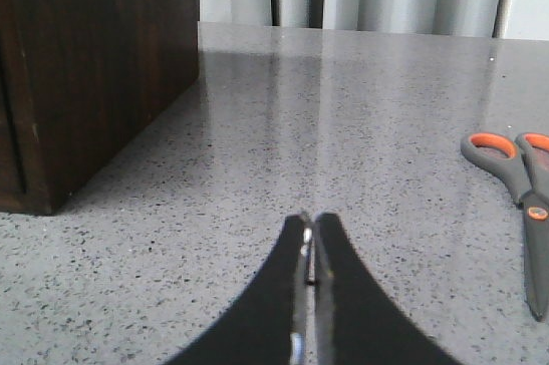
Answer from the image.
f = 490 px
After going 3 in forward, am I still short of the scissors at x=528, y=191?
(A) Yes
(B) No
A
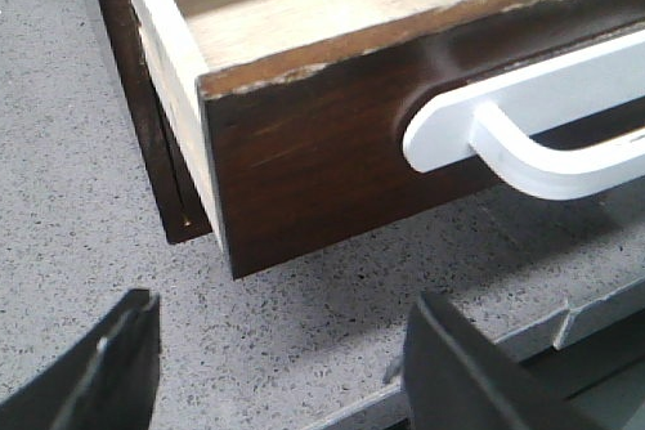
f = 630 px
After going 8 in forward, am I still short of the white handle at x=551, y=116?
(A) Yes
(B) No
B
